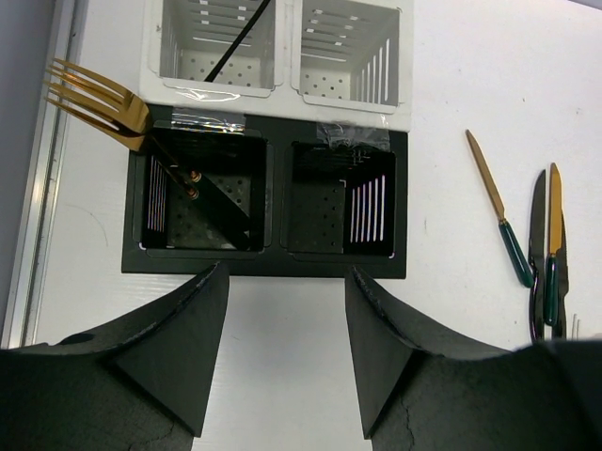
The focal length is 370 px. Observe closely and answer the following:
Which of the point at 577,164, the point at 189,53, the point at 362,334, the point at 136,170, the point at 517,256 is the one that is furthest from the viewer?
the point at 577,164

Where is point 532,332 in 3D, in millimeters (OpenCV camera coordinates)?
(275, 123, 429)

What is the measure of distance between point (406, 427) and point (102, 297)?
0.34 meters

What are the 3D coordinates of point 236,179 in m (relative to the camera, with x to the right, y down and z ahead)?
(-0.058, -0.045, 0.342)

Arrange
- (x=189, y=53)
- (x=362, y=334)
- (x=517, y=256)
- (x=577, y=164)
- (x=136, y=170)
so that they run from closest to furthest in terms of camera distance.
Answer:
(x=362, y=334), (x=136, y=170), (x=189, y=53), (x=517, y=256), (x=577, y=164)

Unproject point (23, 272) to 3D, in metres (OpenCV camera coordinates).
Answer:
(-0.253, 0.041, 0.333)

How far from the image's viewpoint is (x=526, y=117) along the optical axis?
446 millimetres

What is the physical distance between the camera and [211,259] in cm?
23.3

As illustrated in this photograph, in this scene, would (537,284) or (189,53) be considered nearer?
(189,53)

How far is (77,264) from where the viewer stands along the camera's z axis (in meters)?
0.33

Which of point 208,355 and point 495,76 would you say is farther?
point 495,76

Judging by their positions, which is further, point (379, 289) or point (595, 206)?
point (595, 206)

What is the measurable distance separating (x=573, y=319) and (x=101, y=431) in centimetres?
53.7

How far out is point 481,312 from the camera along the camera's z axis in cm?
41.8

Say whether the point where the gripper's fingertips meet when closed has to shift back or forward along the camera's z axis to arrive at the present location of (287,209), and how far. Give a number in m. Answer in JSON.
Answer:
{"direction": "forward", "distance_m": 0.095}

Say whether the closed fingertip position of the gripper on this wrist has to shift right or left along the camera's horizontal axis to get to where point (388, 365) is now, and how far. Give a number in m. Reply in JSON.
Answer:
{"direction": "right", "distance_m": 0.025}

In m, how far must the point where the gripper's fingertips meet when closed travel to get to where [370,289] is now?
0.05

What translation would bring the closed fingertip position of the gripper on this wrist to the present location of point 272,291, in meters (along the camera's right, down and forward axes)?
(-0.021, 0.046, 0.220)

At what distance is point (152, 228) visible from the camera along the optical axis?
0.26 m

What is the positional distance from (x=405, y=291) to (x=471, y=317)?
0.287 feet

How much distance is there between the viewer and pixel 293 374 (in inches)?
14.56

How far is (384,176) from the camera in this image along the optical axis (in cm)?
28.1

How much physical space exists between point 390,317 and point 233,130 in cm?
18.5

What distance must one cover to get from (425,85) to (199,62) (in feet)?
0.82

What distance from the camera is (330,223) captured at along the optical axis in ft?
1.19

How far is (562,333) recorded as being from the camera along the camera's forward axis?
17.12 inches

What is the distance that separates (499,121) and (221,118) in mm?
357
